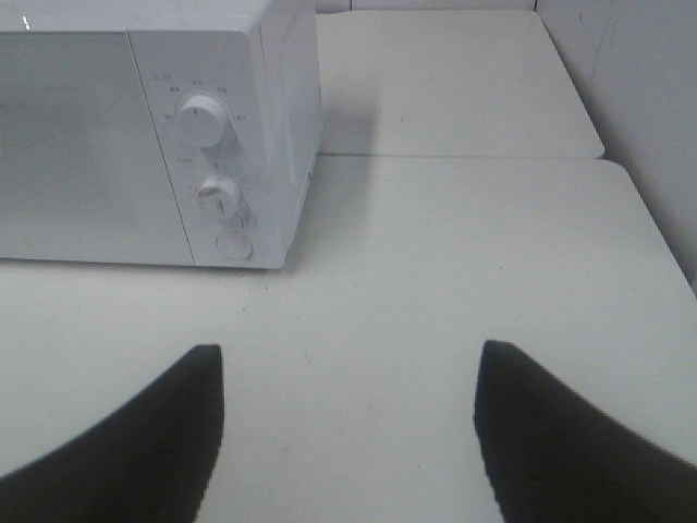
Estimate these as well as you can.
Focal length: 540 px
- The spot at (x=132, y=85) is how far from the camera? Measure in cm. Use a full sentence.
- Relative to the camera, the spot at (x=132, y=85) sits at a depth of 43.4 centimeters.
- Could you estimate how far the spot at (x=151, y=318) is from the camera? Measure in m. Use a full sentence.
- Along the camera's viewing axis, the spot at (x=151, y=318) is 0.523 meters out.
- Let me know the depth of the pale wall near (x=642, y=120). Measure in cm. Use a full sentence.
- The z-distance from the camera to the pale wall near (x=642, y=120) is 68.4 centimeters.
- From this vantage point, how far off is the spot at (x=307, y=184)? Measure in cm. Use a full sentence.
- The spot at (x=307, y=184) sits 65.6 centimeters from the camera.
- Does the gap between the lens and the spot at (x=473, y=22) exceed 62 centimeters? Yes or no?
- Yes
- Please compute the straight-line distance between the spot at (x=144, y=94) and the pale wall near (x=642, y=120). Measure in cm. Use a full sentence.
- The actual distance between the spot at (x=144, y=94) and the pale wall near (x=642, y=120) is close to 58.5 centimeters.
